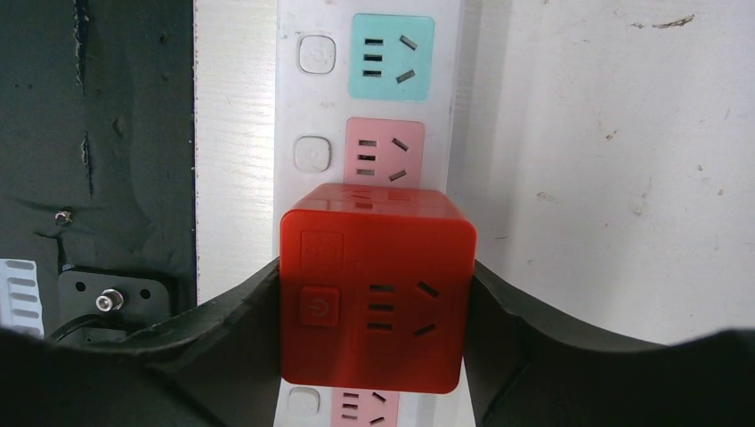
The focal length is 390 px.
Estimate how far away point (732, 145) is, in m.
0.184
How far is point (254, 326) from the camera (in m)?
0.099
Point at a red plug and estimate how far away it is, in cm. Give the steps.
Location: (378, 242)
Opposite edges: (280, 281), (468, 294)
Span in pixels = sqrt((468 - 280)^2 + (294 - 281)^2) = 188 px
True span ≈ 5.6 cm
Distance = focal length * true span / span in pixels = 390 * 5.6 / 188 = 11.6 cm
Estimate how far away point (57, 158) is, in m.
0.213
